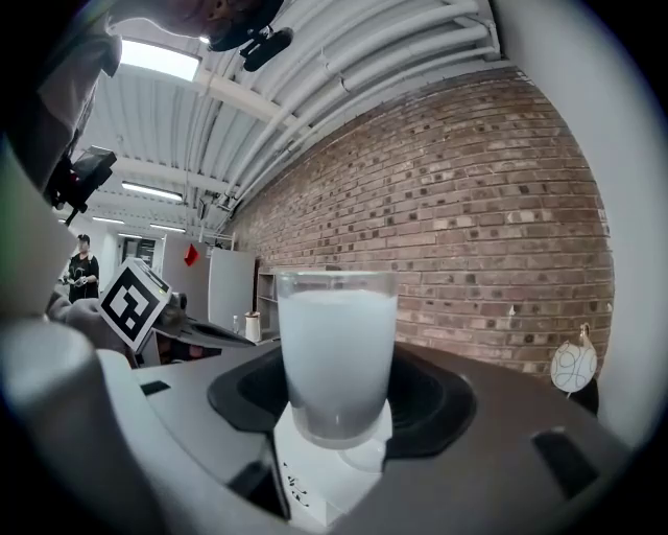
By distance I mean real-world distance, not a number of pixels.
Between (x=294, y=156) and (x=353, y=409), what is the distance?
1975mm

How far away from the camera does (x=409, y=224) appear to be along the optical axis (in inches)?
27.85

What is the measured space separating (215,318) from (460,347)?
1.929 meters

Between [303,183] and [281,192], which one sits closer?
[303,183]

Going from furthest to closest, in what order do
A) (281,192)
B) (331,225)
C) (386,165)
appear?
(281,192) → (331,225) → (386,165)

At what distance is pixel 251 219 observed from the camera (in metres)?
2.194

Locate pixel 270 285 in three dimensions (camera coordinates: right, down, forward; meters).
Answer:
(-0.606, 0.182, 1.378)

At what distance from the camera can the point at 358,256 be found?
884mm

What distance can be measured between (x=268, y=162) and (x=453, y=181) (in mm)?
1813

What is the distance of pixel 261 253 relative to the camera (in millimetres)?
1778

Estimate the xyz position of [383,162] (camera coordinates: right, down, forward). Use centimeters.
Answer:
(27.3, -61.1, 82.3)

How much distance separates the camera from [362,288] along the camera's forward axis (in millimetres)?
63

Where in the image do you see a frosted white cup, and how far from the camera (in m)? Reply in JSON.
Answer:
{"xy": [334, 355], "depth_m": 0.061}

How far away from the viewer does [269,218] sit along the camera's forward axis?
5.633ft

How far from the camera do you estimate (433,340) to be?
0.584m

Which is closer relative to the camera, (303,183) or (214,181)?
(303,183)

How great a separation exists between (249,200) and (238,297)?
1752 mm

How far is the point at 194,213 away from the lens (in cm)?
315.9
